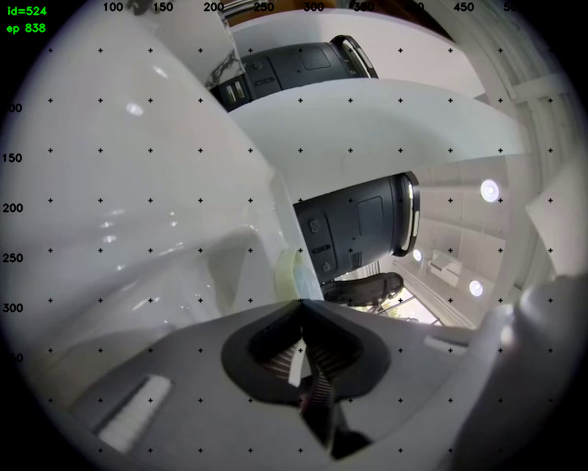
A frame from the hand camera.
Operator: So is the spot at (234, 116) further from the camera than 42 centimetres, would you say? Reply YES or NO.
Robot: NO
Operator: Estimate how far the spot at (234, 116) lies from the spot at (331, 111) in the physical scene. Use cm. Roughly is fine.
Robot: 17 centimetres
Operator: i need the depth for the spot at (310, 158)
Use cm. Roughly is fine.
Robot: 21 centimetres
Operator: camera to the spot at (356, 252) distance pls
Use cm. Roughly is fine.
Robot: 62 centimetres
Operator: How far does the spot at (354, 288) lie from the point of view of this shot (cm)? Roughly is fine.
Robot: 94 centimetres
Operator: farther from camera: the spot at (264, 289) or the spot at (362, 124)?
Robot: the spot at (362, 124)
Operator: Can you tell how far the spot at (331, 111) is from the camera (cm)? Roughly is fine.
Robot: 19 centimetres
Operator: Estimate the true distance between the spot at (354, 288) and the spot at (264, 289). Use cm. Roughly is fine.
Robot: 99 centimetres
